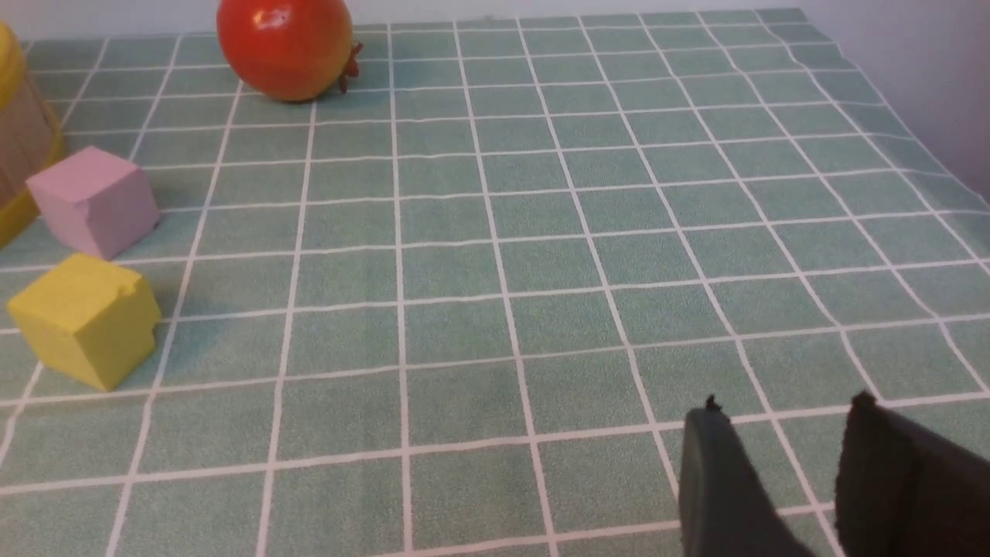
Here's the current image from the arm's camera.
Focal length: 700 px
<question>What's the yellow cube near <83, 312>'s width?
(A) 35 millimeters (B) 52 millimeters</question>
<answer>B</answer>
<question>Identify the one closer to the camera: the yellow cube near <83, 312> or the basket near <32, 141>.
(A) the yellow cube (B) the basket</question>
<answer>A</answer>
